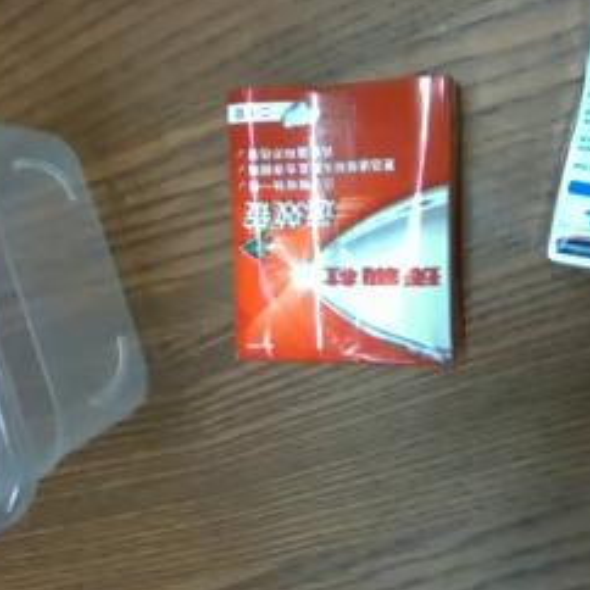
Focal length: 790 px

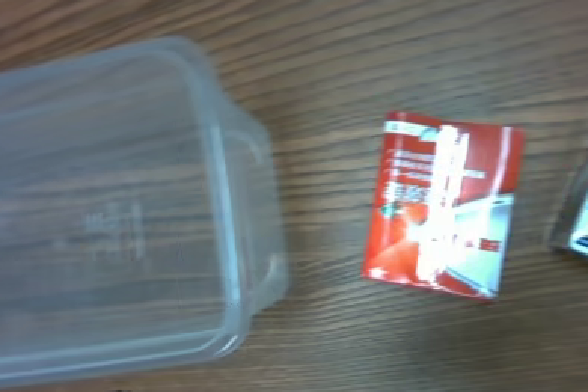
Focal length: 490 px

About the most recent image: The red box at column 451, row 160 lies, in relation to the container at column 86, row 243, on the right side of it in the image.
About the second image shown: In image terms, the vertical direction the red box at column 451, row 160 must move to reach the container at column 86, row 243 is down.
